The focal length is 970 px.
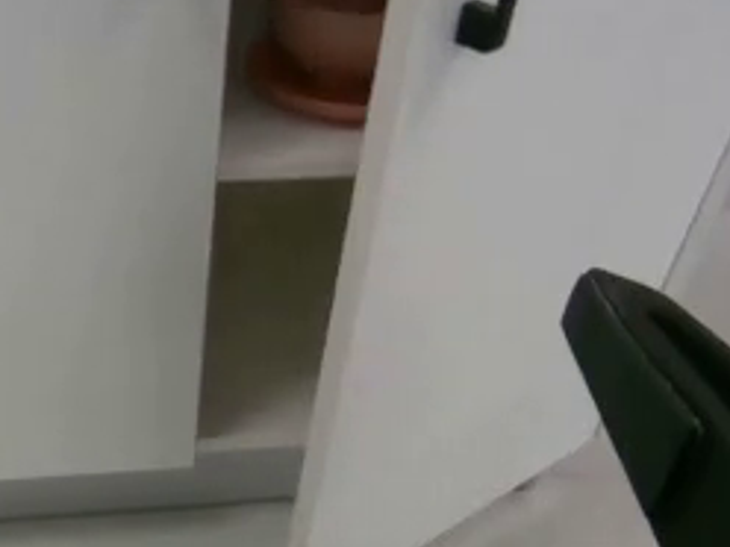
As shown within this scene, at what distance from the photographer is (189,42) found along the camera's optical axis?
0.65m

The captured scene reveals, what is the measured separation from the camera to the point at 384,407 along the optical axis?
65.8 cm

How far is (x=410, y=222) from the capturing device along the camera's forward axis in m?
0.57

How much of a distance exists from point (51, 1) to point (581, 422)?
2.007ft

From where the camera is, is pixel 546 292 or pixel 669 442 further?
pixel 546 292

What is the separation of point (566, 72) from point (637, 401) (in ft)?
1.68

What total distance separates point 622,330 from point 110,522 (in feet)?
2.79

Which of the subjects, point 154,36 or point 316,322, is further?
point 316,322

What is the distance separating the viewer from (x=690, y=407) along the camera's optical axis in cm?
11.5

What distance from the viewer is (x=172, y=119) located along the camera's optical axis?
669 millimetres

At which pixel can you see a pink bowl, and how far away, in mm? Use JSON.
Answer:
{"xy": [334, 24], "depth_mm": 795}

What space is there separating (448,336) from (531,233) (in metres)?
0.09

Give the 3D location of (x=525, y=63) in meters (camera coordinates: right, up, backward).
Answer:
(0.084, 0.113, -0.575)

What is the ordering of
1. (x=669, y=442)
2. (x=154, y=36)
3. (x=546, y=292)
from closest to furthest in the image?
(x=669, y=442) < (x=154, y=36) < (x=546, y=292)

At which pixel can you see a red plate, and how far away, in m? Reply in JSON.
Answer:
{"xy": [316, 101], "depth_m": 0.796}

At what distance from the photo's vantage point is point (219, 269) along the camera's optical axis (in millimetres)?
1035

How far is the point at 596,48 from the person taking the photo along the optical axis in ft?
2.05

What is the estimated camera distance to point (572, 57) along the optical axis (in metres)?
0.61

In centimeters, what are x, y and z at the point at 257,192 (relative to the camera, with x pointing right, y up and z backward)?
(-12.5, 9.2, -113.3)
